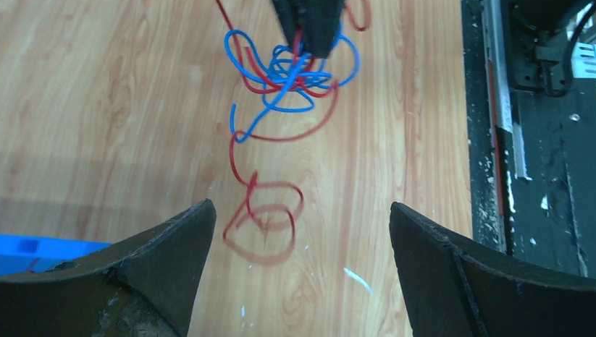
Is the spot at (494, 48) further back in the scene than the spot at (413, 262)? Yes or no?
Answer: Yes.
Is the spot at (374, 249) further back in the scene than the spot at (506, 101)? Yes or no?
Answer: No.
Report the depth value at the spot at (216, 199). Reply in plain English.
Answer: About 0.298m.
What distance separates the spot at (506, 101) from the spot at (487, 210)? Reply in plain English.
Answer: Around 0.126m.
Give me the range from the camera to the spot at (542, 249). Reply in plain English.
Answer: It's 0.295m away.
What's the distance from my viewpoint to the spot at (487, 210)? Reply in plain English.
Answer: The camera is 0.314m from the spot at (487, 210).
Find the real distance, not the image one, between the spot at (542, 249) and the spot at (413, 262). Reply in plain English.
Answer: I get 0.268m.
Estimate the true distance between the spot at (494, 48) and the spot at (216, 199). Reply in plain English.
Answer: Roughly 0.359m in a straight line.
